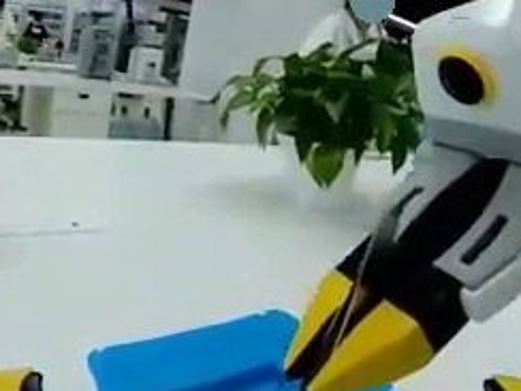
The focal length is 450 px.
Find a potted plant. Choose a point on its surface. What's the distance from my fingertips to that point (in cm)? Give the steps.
Where the fingertips would meet: at (280, 368), depth ≈ 11.6 cm
Potted plant: at (344, 103), depth ≈ 70.7 cm
Ahead = object depth − fingertip depth = 70.7 − 11.6 = 59.1 cm
Right of the fingertips ≈ 11.9 cm
Down from the fingertips ≈ -14.5 cm
Distance = √(ahead² + right² + down²) = √(59.1² + 11.9² + (-14.5)²) = 62.0 cm
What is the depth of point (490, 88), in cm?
15.2
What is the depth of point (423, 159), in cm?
20.6
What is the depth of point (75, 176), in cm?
76.1
